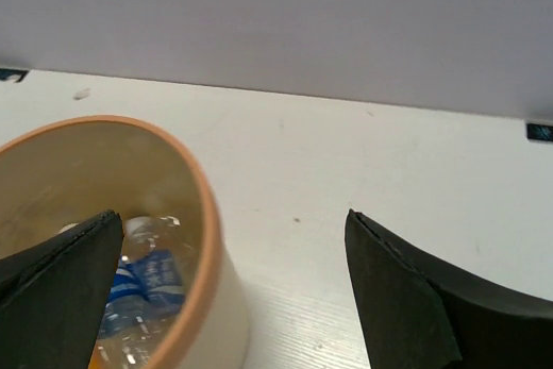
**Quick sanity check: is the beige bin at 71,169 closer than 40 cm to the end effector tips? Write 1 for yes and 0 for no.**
1

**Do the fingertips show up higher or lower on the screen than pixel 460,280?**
higher

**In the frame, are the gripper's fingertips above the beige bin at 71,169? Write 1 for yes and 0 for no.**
0

